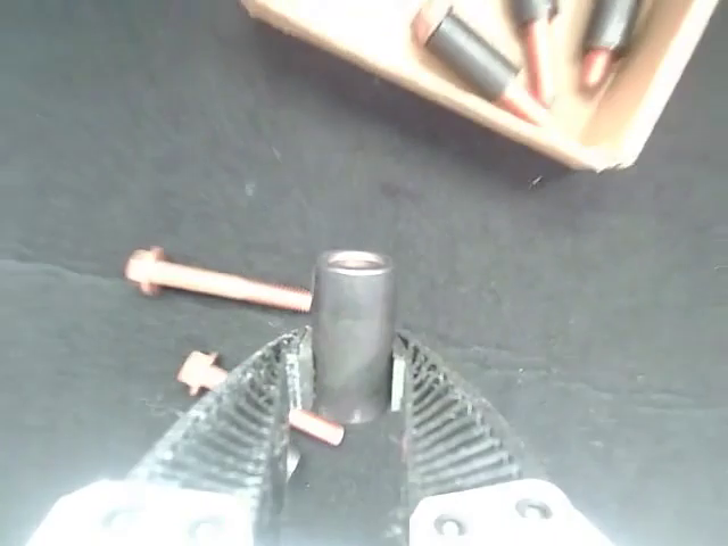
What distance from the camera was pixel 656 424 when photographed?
23.0 cm

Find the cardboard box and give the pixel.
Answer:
(375, 51)

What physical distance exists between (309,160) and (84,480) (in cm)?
18.6

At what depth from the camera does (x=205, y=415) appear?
0.316 feet

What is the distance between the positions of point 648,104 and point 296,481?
0.212m

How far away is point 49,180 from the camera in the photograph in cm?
22.2

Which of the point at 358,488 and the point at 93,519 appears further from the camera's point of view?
the point at 358,488

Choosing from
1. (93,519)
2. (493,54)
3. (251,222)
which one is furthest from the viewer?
(251,222)

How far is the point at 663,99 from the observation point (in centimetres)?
16.9

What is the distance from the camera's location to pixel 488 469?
8.6cm

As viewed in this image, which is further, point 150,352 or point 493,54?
point 150,352

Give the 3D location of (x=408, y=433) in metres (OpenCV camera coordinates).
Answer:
(0.009, 0.031, 0.096)

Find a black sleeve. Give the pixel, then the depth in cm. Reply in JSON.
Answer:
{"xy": [354, 320], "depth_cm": 11.5}

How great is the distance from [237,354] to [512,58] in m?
0.168

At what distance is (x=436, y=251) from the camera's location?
0.221m

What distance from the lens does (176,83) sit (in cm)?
21.2

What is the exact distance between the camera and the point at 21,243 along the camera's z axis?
0.228 meters

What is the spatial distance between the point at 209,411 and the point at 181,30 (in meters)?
0.169

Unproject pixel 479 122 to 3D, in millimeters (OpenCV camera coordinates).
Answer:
(48, -57, 207)
